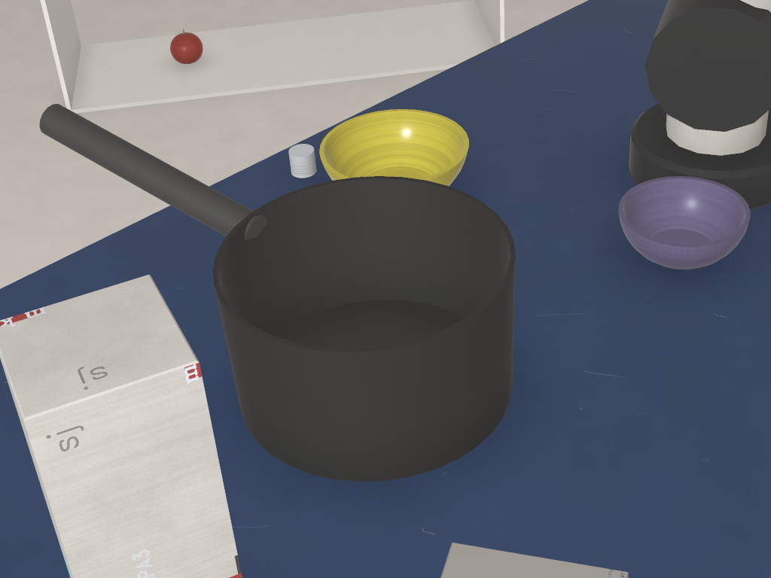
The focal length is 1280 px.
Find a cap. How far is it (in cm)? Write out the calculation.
Pixel: (302, 160)
Endpoints: (300, 144), (304, 177)
Span in pixels = √((304 - 300)² + (177 - 144)²) = 33 px
Actual span ≈ 2.6 cm
Distance = focal length × actual span / span in pixels = 1280 × 2.6 / 33 = 100.8 cm
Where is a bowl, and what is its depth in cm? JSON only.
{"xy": [684, 220], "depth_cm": 87.9}
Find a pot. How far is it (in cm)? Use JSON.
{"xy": [348, 296], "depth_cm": 83.3}
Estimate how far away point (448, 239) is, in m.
0.790
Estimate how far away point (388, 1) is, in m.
2.718
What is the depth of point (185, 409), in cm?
50.2
